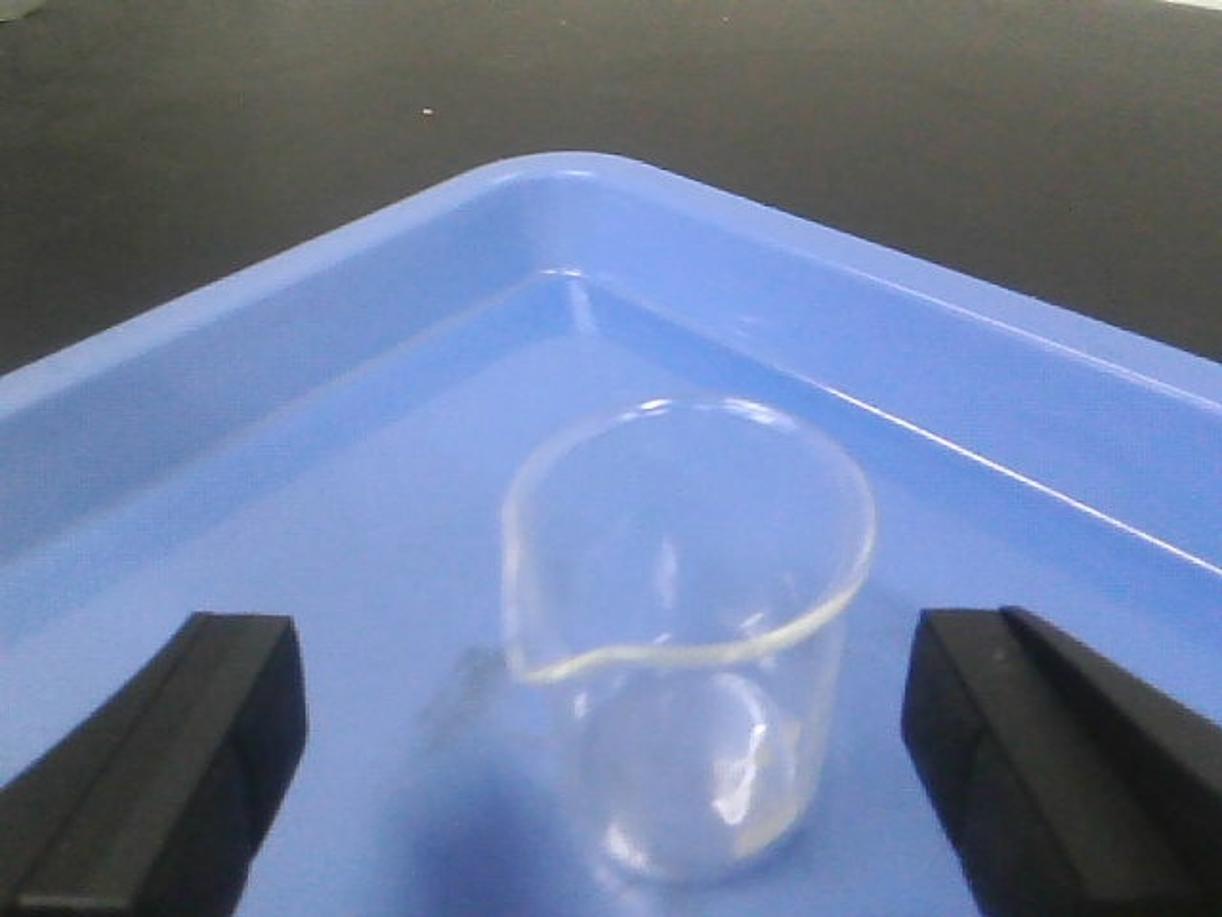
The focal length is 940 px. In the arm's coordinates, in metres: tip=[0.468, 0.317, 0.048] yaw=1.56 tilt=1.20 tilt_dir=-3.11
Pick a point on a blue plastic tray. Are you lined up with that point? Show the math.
Blue plastic tray: pixel (289, 365)
Going straight down, the gripper lands at: (633, 847)
Offset right in the picture ~ -0.083 m
Offset up in the picture ~ 0.116 m
Picture right, in the arm's axes = (cos(yaw), sin(yaw)) = (cos(1.56), sin(1.56)) = (0.011, 1.000)
Picture up, in the arm's axes = (-sin(yaw), cos(yaw)) = (-1.000, 0.011)
Move = offset right * picture right + offset up * picture up = -0.083 * (0.011, 1.000) + 0.116 * (-1.000, 0.011) = (-0.117, -0.082) m
Goal = tip + move = (0.468, 0.317) + (-0.117, -0.082) = (0.351, 0.235) m
Length of the move = sqrt((-0.117)**2 + (-0.082)**2) = 0.143 m
Lined up (within 0.02 m)? 0.143 >= 0.02, so no
